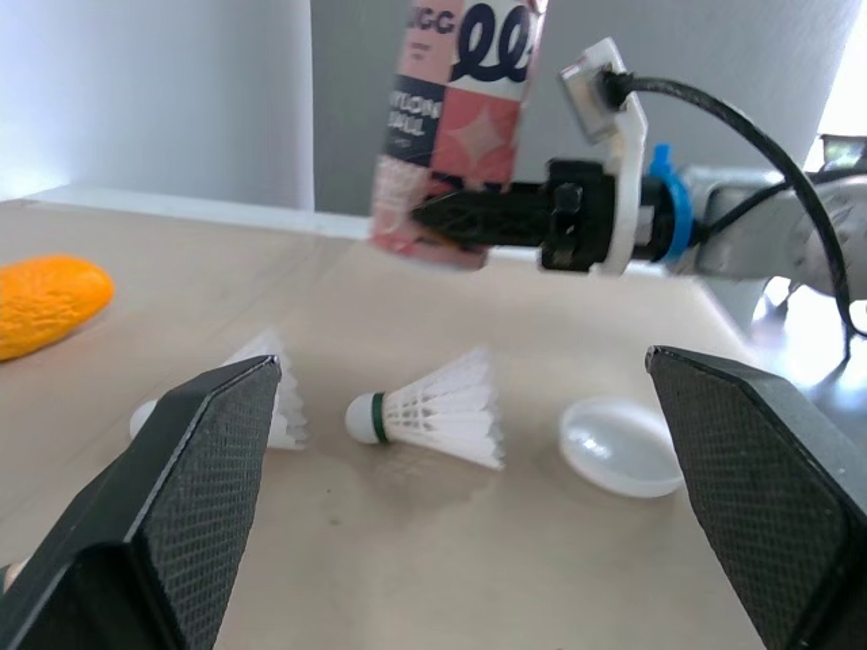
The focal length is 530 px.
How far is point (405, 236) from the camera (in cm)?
31.0
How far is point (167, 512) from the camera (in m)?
0.060
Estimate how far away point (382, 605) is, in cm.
20.1
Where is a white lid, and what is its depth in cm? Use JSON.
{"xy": [615, 443], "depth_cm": 28.9}
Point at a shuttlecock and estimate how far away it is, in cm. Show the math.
Location: (447, 413)
Edges: (345, 424), (496, 408)
Size in the image = √((496 − 345)² + (424 − 408)²) = 152 px
Real size ≈ 8.1 cm
Distance = focal length × real size ÷ size in the image = 530 × 8.1 ÷ 152 = 28.2 cm
